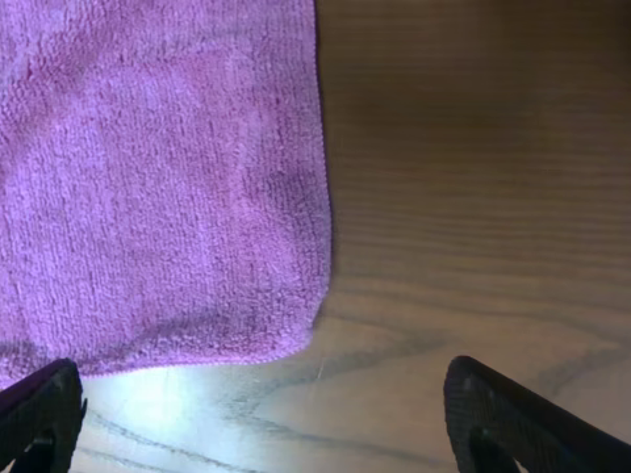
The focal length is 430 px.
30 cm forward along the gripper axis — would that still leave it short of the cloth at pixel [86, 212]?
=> no
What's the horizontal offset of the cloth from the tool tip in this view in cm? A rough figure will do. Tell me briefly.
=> Roughly 9 cm to the left.
